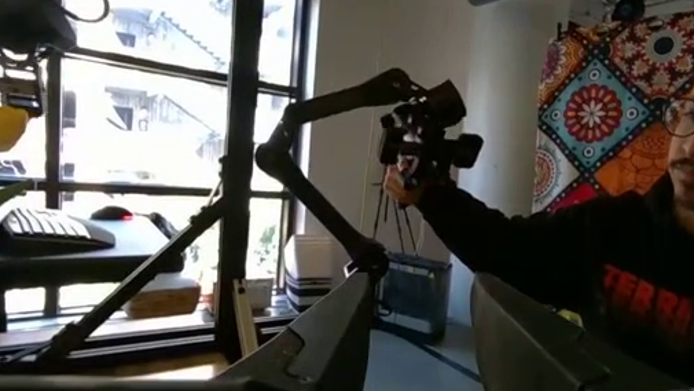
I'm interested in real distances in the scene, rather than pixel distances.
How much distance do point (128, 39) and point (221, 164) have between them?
2.850 metres

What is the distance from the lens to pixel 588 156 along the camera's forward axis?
1.658m

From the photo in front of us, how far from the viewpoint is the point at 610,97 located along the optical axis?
1.606 meters

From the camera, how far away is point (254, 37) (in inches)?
26.08

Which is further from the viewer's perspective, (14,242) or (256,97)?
(14,242)

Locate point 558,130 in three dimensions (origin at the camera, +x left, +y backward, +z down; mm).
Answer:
(-860, -1749, -265)

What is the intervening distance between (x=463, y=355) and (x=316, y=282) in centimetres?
122.8

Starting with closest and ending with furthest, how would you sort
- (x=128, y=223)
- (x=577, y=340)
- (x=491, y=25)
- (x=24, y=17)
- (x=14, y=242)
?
(x=577, y=340) → (x=24, y=17) → (x=14, y=242) → (x=128, y=223) → (x=491, y=25)

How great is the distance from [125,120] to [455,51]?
2.395 meters

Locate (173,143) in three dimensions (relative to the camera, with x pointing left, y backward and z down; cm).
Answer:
(122.2, -328.3, -36.2)

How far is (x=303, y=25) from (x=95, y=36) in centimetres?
141.1

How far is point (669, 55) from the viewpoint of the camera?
4.818 feet

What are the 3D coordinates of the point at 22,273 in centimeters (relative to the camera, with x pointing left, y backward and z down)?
(58.0, -83.6, 14.1)

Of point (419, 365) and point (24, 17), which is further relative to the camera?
point (419, 365)

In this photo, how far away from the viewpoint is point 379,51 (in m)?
3.385

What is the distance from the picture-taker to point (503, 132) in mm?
3020

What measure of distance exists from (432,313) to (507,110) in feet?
4.868

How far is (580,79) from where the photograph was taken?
1691mm

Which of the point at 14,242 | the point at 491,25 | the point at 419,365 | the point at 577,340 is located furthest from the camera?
the point at 491,25

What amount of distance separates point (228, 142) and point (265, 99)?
2.969 metres

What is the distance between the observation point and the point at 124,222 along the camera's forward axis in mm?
1344

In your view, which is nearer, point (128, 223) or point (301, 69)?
point (128, 223)

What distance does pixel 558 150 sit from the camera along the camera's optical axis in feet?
5.730
